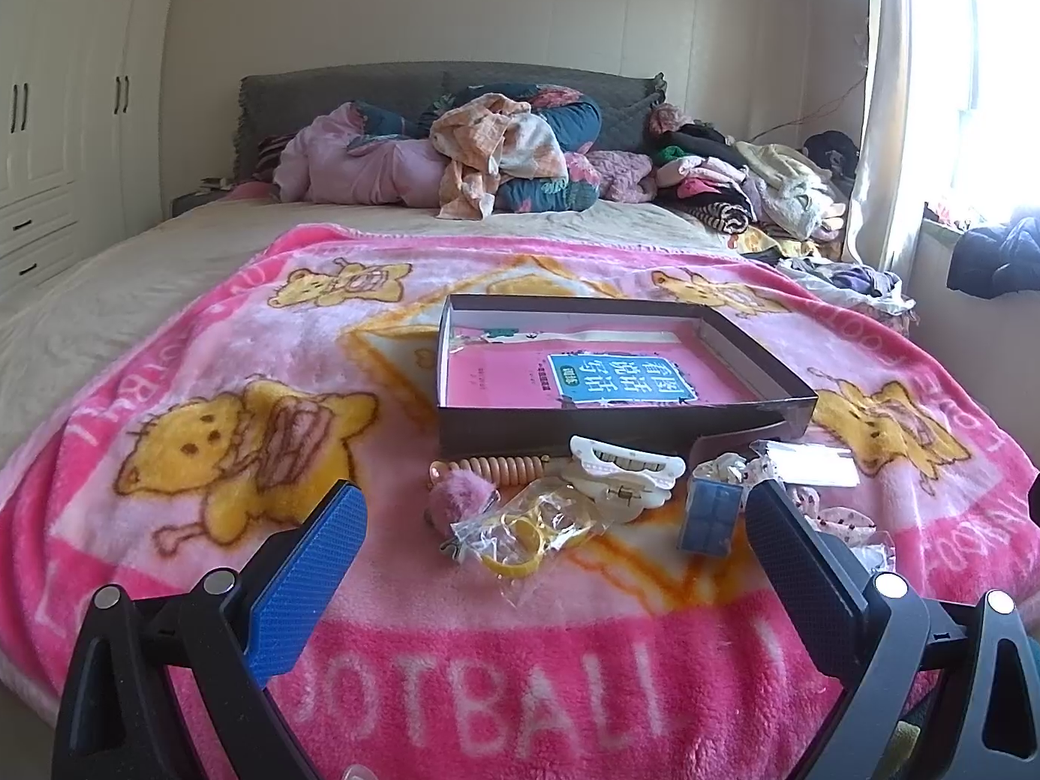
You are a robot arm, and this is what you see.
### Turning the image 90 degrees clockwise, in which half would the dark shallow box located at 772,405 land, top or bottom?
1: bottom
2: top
1

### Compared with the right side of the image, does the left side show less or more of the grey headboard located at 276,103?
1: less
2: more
2

